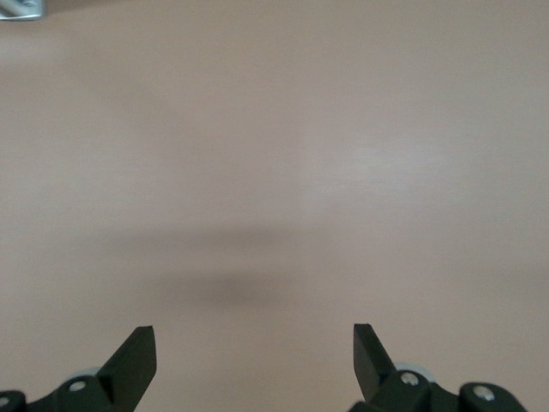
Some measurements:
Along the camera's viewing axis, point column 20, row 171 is 54 cm out.
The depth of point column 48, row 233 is 54 cm.
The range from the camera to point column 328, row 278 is 49 cm.
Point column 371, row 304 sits 48 cm from the camera.
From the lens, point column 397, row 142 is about 47 cm away.
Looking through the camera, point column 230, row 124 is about 50 cm away.
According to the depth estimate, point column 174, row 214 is 52 cm from the camera.
